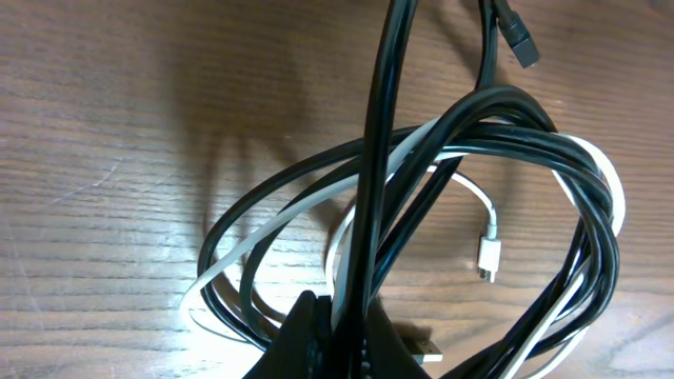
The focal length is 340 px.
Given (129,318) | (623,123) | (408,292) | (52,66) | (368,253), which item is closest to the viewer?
(368,253)

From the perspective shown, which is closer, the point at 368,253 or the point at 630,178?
the point at 368,253

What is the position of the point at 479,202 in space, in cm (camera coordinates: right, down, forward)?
(7.5, 0.7, 18.2)

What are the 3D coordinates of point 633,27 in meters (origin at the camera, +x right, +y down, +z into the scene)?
(0.163, -0.090, 0.188)

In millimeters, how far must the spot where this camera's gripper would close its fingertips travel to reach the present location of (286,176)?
59

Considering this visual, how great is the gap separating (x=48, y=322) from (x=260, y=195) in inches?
3.85

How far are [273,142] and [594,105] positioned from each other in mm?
181

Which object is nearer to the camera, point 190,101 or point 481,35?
point 190,101

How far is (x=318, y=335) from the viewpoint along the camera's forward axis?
8.2 centimetres

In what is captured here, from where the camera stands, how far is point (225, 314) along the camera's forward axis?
149mm

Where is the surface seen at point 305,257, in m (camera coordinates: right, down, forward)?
(-0.016, 0.031, 0.160)

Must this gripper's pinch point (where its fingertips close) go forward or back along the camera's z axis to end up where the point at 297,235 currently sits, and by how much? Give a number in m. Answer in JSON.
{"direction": "forward", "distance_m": 0.061}

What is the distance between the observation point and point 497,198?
185 mm

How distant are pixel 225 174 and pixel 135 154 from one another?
1.34 inches

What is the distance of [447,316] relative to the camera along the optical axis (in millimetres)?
193

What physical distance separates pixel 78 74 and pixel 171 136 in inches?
1.42

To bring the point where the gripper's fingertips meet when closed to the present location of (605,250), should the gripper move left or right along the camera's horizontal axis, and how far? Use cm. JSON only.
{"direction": "right", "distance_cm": 9.5}

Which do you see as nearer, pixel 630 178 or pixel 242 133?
pixel 242 133

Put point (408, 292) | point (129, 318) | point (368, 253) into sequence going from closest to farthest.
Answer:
point (368, 253) → point (129, 318) → point (408, 292)

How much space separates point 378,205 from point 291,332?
33mm

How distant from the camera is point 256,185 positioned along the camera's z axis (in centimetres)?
14.6

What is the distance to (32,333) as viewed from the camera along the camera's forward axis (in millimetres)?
133

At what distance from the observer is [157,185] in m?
0.14

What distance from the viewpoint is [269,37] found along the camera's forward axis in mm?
135

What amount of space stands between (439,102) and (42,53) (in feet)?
0.51

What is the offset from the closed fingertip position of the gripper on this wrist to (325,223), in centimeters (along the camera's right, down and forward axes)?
(-0.5, -1.8, 6.4)

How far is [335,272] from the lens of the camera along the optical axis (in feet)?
0.54
